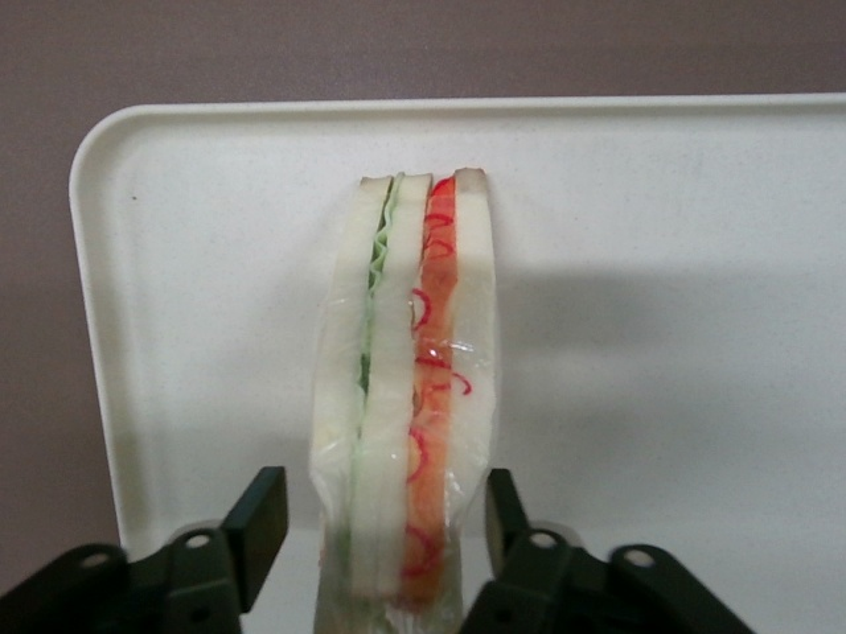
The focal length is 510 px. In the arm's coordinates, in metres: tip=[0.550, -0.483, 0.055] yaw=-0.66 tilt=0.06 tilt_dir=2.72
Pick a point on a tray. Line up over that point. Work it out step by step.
Tray: at (661, 264)
Where the gripper would land: (388, 487)
Gap right in the image ≈ 0.100 m
Gap up in the image ≈ 0.068 m
Image right, in the arm's axes = (cos(yaw), sin(yaw)) = (cos(-0.66), sin(-0.66)) = (0.790, -0.613)
Image up, in the arm's axes = (-sin(yaw), cos(yaw)) = (0.613, 0.790)
Move = gap right · image right + gap up · image up = 0.100 · (0.790, -0.613) + 0.068 · (0.613, 0.790) = (0.121, -0.008) m
Goal = tip + move = (0.550, -0.483) + (0.121, -0.008) = (0.671, -0.491) m
Distance to move = √(0.121² + (-0.008)²) = 0.121 m
Already lined up (within 0.02 m)? 0.121 ≥ 0.02, so no
